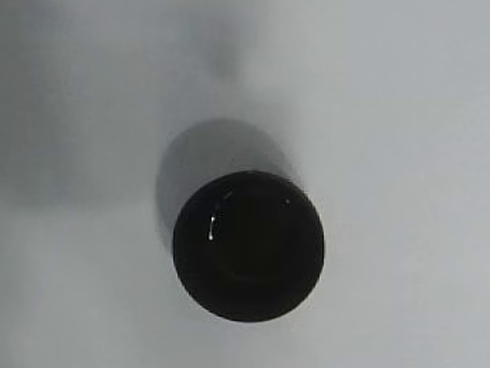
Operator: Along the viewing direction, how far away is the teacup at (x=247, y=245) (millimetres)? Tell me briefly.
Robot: The teacup at (x=247, y=245) appears at a camera distance of 237 mm.
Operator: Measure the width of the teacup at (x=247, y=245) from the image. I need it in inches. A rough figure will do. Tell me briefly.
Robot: A grasp on the teacup at (x=247, y=245) requires a jaw opening of about 2 in.
